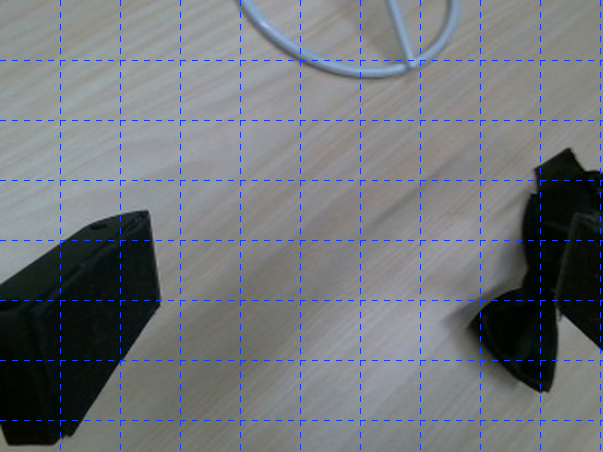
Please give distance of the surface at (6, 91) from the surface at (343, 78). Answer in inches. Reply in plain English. approx 6.0 inches
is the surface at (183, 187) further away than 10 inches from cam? no
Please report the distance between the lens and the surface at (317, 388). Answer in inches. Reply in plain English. Depth: 6.9 inches.
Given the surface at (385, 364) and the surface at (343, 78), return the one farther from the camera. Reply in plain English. The surface at (343, 78) is more distant.
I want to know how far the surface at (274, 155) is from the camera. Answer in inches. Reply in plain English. I'd say 7.7 inches.
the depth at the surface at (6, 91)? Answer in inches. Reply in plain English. The surface at (6, 91) sits about 7.1 inches away.
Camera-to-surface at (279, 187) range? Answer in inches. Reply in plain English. Approximately 7.6 inches.
